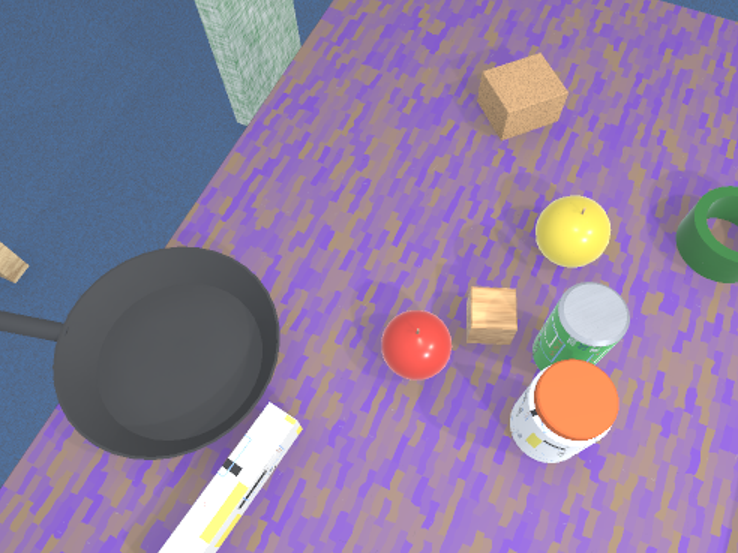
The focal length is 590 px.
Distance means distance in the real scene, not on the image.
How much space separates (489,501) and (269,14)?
157.9 centimetres

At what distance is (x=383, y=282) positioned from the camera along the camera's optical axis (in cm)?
70.2

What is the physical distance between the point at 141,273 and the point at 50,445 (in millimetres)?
209

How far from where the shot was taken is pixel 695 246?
0.673 metres

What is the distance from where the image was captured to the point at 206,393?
0.644 metres

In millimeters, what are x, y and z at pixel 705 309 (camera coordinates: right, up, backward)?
(388, -38, -671)

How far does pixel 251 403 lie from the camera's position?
1.979ft

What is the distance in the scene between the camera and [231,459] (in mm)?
573

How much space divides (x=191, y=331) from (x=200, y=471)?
0.158 m

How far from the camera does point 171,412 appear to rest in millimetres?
636

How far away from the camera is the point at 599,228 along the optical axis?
0.643 metres

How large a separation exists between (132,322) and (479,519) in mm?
442

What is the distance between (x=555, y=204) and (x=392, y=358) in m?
0.257

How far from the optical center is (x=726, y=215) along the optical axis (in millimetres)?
715

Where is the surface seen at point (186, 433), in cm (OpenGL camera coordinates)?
(-19.4, -16.8, -62.5)

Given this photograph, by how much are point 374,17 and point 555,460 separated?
679 mm

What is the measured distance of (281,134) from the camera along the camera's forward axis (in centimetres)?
80.8

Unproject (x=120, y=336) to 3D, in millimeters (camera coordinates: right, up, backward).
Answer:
(-284, -69, -679)
